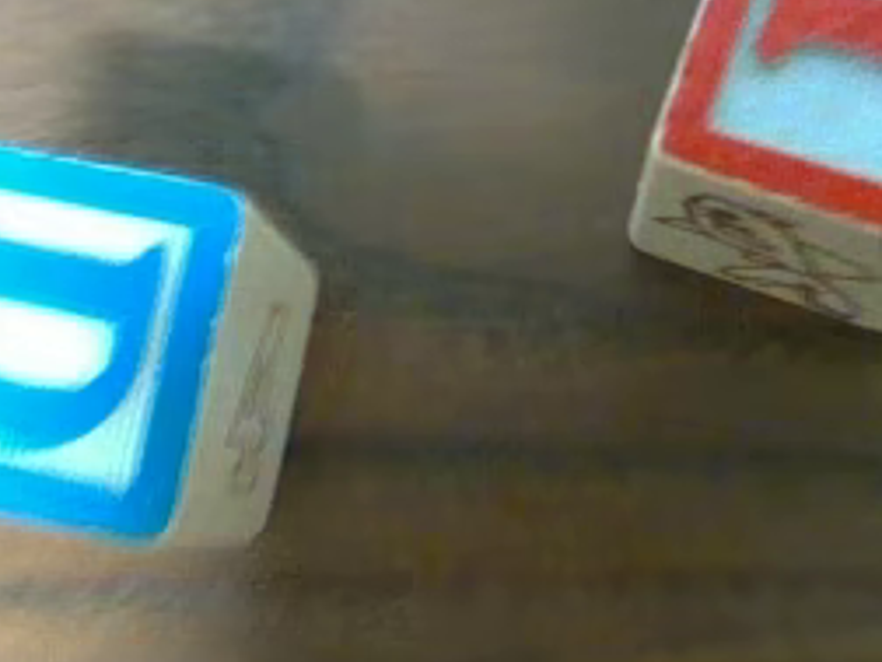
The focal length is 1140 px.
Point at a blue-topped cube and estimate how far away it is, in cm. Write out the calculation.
Pixel: (89, 313)
Endpoints: (46, 524), (117, 170)
Apparent span = √((117 - 46)² + (524 - 170)²) = 361 px
Physical span ≈ 3.0 cm
Depth = focal length × physical span / apparent span = 1140 × 3.0 / 361 = 9.5 cm
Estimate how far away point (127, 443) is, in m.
0.093
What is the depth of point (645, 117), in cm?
11.8
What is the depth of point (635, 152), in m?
0.118
